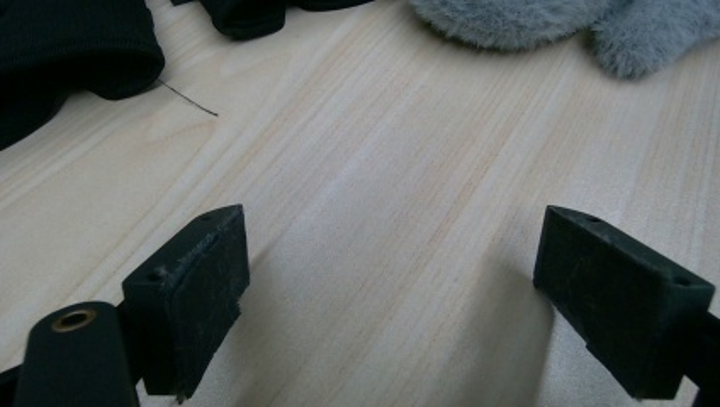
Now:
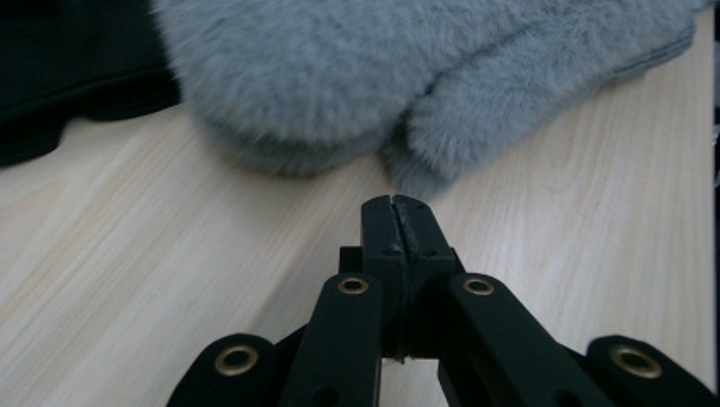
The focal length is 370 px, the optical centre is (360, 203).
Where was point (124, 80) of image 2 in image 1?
out of view
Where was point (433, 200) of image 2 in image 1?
[646, 82]
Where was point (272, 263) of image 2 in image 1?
[489, 124]
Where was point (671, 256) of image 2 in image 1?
out of view
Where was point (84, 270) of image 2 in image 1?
[318, 119]
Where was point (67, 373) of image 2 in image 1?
[317, 196]
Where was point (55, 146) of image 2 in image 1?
[281, 26]
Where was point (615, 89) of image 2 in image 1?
out of view
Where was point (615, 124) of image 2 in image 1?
out of view
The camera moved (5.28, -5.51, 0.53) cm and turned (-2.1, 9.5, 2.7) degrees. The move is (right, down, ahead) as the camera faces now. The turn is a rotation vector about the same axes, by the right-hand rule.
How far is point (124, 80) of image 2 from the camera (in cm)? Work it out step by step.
In image 1: out of view, so can't triangulate
Estimated depth ≈ 13.4 cm
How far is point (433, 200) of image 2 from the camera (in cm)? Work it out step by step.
In image 1: (646, 82)
Lens distortion: small
Without the rotation = (646, 82) rotated by (2.1, -9.5, -2.7) degrees = (556, 69)
Shift in y = 69 − 200 = -131 px
Pixels from centre = 69 − 203 = -134 px
Depth = (focal length × move down − pixels from centre × move ahead) / shift = (370 × (-5.51) − (-134) × 0.53) / (-131) = (-2038.7 − (-71.02)) / (-131) = -1967.68 / (-131) = 15.0 cm
